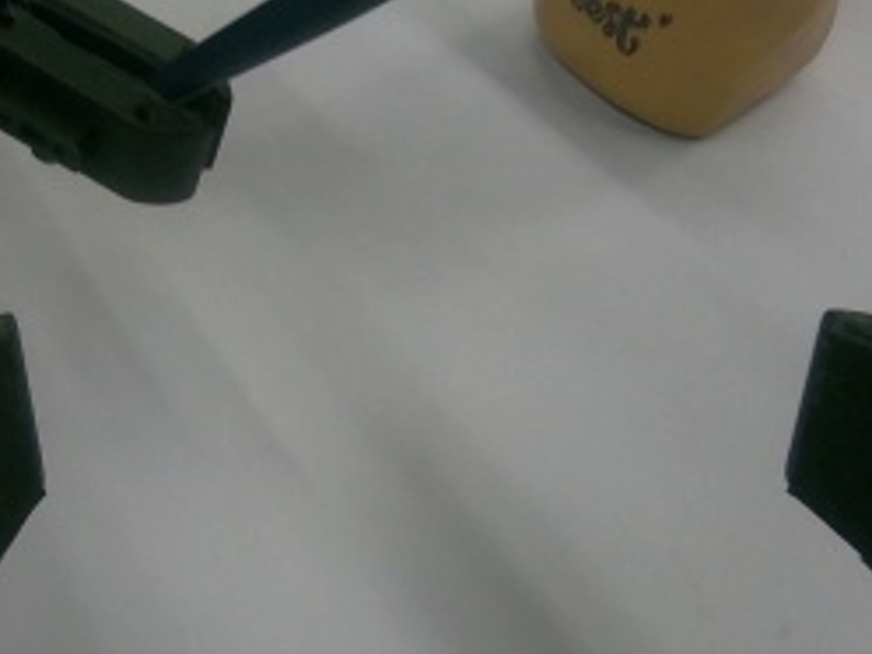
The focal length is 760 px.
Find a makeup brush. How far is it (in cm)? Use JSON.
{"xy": [309, 8], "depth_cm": 10.6}
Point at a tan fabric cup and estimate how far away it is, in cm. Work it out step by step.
Position in the image: (684, 22)
Edges: (544, 40), (824, 40)
Size in pixels = 824 - 544 = 280 px
Actual size ≈ 7.7 cm
Depth = focal length * actual size / size in pixels = 760 * 7.7 / 280 = 20.9 cm
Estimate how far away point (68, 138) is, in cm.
13.6
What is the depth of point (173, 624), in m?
0.171
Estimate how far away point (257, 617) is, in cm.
17.0
